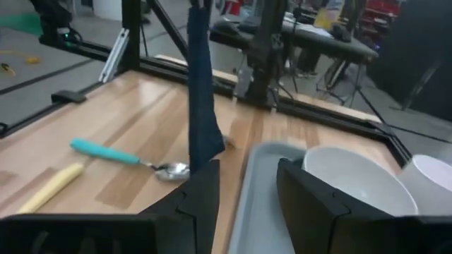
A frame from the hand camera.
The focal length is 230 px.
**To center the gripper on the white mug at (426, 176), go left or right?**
Right

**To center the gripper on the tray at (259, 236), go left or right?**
Right

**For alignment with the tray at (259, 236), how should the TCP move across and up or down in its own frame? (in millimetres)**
Right: 32 mm, down: 185 mm

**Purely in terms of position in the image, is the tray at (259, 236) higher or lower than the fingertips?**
Lower

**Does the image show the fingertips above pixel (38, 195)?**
Yes

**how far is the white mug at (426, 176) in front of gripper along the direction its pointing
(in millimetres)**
199 mm

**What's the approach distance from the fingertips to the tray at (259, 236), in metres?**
0.137 m

